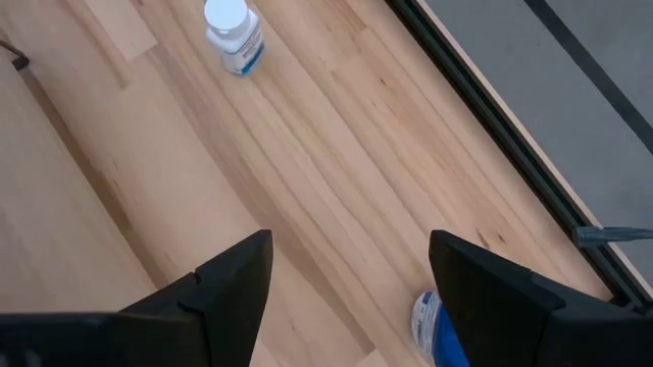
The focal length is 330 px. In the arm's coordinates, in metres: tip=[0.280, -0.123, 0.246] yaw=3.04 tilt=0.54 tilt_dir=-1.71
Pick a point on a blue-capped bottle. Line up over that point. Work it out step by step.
Blue-capped bottle: pixel (439, 326)
Where the gripper would land: (330, 244)
Error right in the picture ≈ 0.091 m
Error up in the picture ≈ -0.070 m
Picture right, in the arm's axes = (cos(yaw), sin(yaw)) = (cos(3.04), sin(3.04)) = (-0.995, 0.101)
Picture up, in the arm's axes = (-sin(yaw), cos(yaw)) = (-0.101, -0.995)
Move = error right * picture right + error up * picture up = 0.091 * (-0.995, 0.101) + (-0.070) * (-0.101, -0.995) = (-0.083, 0.079) m
Goal = tip + move = (0.280, -0.123) + (-0.083, 0.079) = (0.197, -0.044) m
Distance to move = sqrt((-0.083)^2 + 0.079^2) = 0.115 m
Lined up before the move (within 0.02 m)? 0.115 >= 0.02, so no
